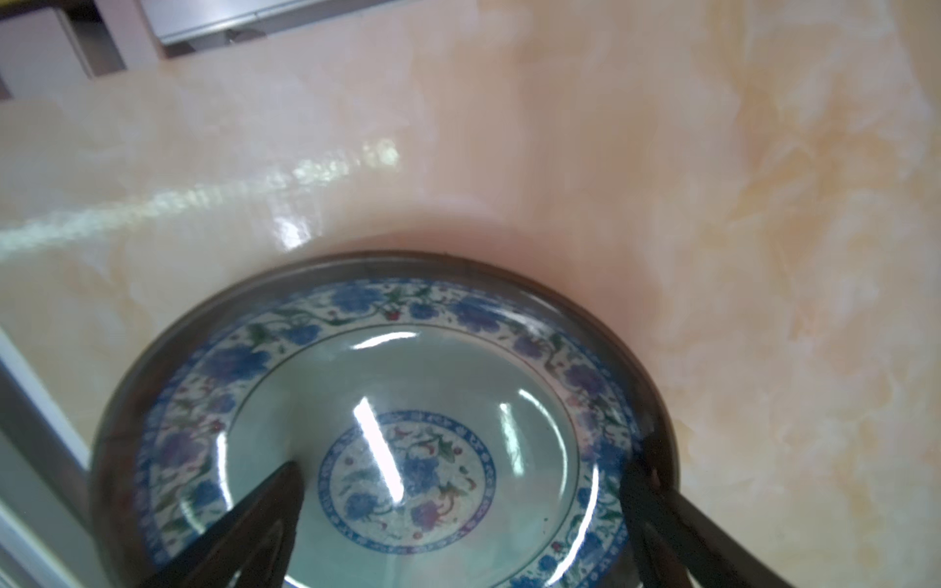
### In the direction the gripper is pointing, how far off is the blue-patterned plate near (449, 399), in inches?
0.3 in forward.

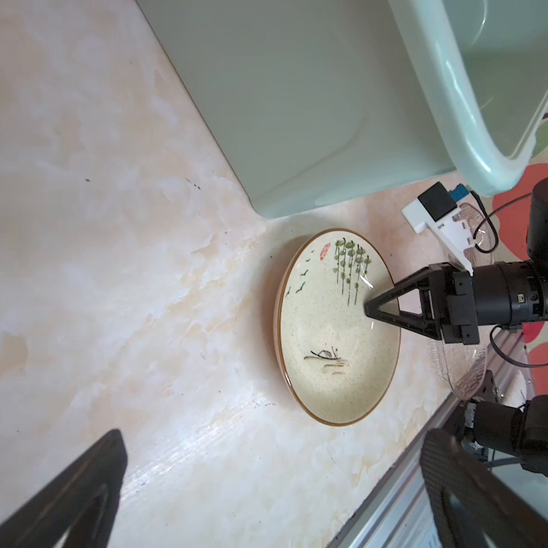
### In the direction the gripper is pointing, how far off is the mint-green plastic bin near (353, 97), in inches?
4.6 in forward.

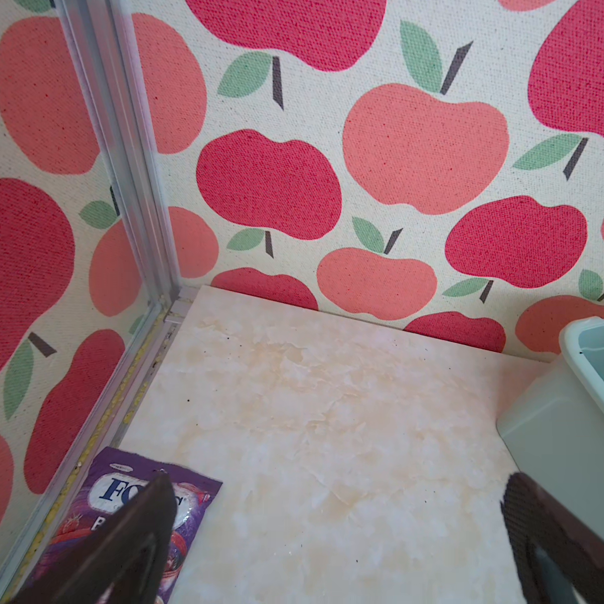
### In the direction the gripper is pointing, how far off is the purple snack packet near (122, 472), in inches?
7.0 in forward.

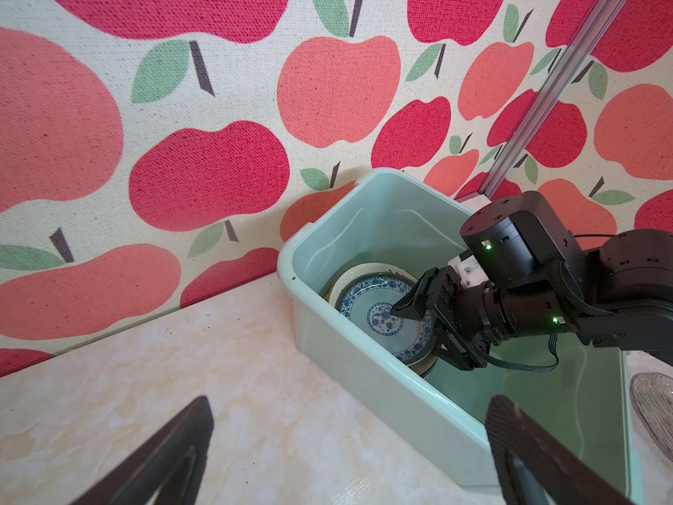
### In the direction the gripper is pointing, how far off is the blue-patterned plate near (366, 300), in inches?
11.7 in forward.

